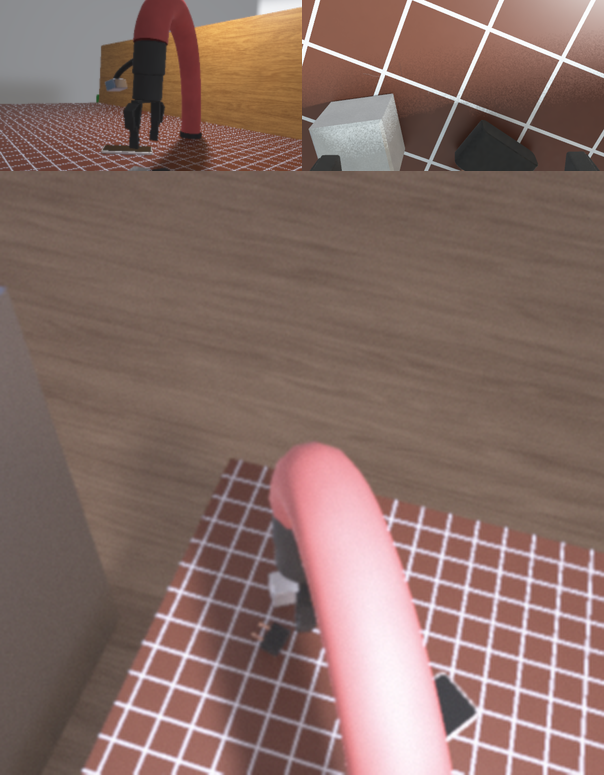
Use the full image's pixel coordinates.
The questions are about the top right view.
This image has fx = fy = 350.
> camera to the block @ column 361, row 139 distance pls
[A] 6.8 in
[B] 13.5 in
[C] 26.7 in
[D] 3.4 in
[A]
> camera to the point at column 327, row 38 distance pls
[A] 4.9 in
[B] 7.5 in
[B]
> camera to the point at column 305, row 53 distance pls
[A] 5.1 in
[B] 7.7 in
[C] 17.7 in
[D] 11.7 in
[B]
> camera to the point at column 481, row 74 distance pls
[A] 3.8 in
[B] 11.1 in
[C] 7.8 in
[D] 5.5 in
[C]
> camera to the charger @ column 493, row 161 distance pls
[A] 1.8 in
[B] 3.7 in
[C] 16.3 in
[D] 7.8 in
[D]
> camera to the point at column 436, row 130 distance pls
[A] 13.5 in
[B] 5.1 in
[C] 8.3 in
[C]
